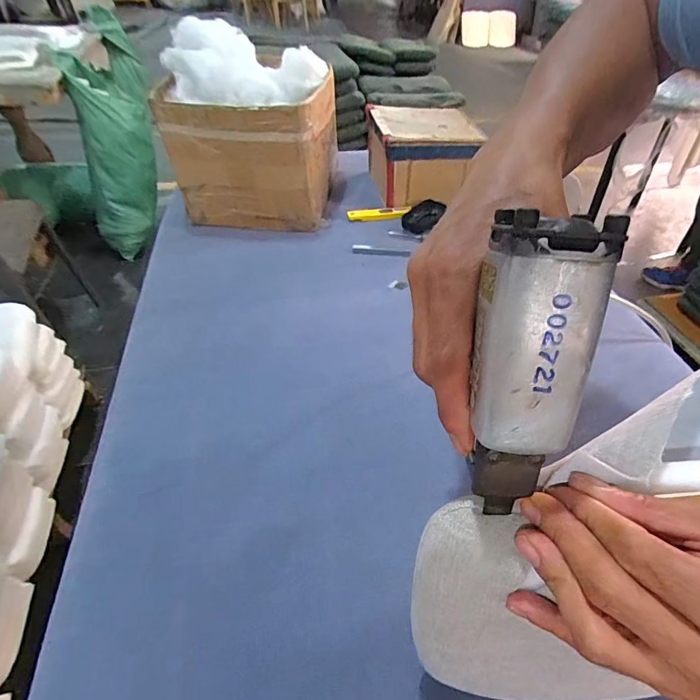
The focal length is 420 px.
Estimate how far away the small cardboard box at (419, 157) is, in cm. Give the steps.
Edge pixels: (368, 138), (485, 138)
True size ≈ 23.6 cm
Size in pixels = 485 − 368 = 117 px
Distance from the camera = focal length × true size ÷ size in pixels = 420 × 23.6 ÷ 117 = 84.7 cm
